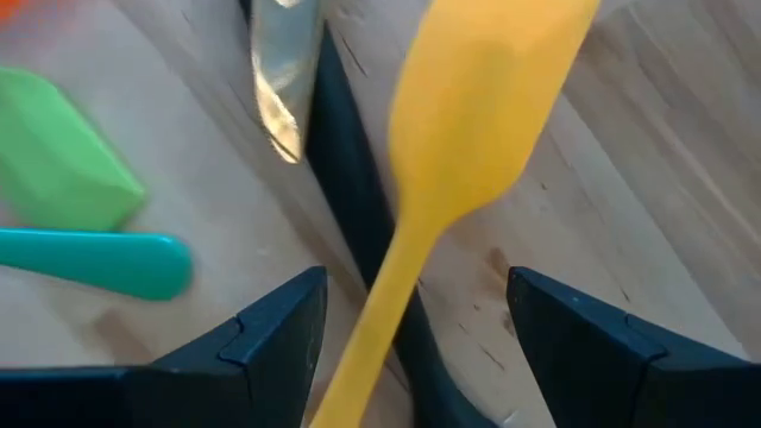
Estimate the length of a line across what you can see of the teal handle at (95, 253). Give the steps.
Physical size ≈ 1.9 cm
Opposite edges: (94, 286), (97, 232)
Apparent size = √((97 - 94)² + (286 - 232)²) = 54 px
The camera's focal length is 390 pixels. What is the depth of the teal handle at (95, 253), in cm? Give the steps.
Depth = focal length · physical size / apparent size = 390 · 1.9 / 54 = 13.7 cm
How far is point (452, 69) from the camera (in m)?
0.100
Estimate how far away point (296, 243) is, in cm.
12.7
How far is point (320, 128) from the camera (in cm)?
12.0
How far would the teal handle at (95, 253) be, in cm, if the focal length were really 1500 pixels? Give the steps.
Depth = focal length · physical size / apparent size = 1500 · 1.9 / 54 = 52.8 cm
